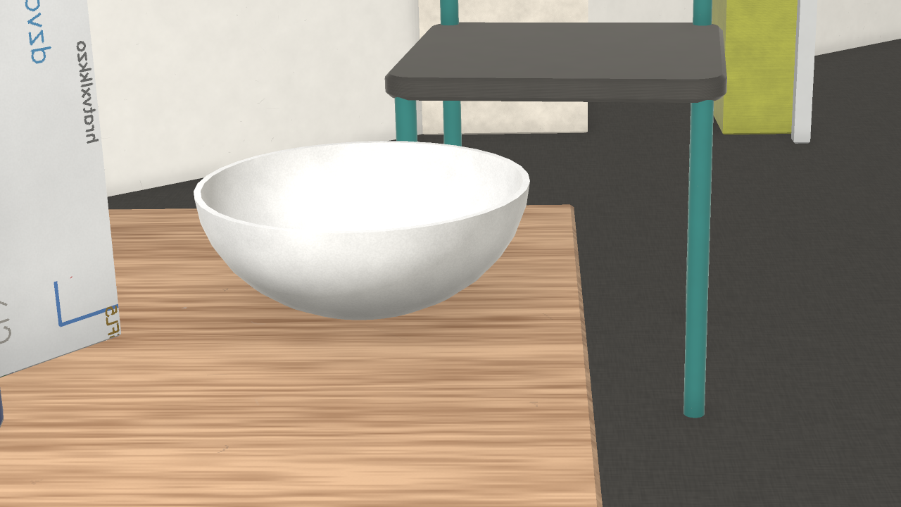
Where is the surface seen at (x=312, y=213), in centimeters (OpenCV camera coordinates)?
(-6.6, -1.9, 72.2)

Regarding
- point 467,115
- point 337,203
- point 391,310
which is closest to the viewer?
point 391,310

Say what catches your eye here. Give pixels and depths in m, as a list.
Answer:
- bowl [363,202]: 0.730 m

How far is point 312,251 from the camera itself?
0.60 meters

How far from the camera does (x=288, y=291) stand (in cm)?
62.1

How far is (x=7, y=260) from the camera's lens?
1.935ft

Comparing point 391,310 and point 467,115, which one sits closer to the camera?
point 391,310

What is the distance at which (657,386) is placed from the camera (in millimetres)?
2117

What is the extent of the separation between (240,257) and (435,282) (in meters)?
0.08

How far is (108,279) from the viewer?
628 mm

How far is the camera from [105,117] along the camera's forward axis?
306.4 centimetres

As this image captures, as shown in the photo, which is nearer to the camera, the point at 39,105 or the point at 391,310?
the point at 39,105

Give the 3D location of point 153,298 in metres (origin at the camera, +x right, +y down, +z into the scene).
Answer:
(-0.135, 0.021, 0.682)

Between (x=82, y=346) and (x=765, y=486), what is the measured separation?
1.33 metres

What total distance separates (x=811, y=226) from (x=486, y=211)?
2.28 m

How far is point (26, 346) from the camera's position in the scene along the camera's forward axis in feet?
1.98

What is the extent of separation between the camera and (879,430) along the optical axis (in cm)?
196.2

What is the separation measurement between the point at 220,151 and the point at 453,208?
101.64 inches
